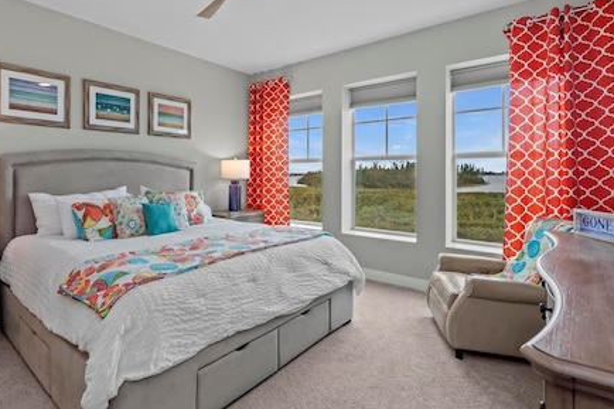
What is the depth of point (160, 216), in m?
3.202
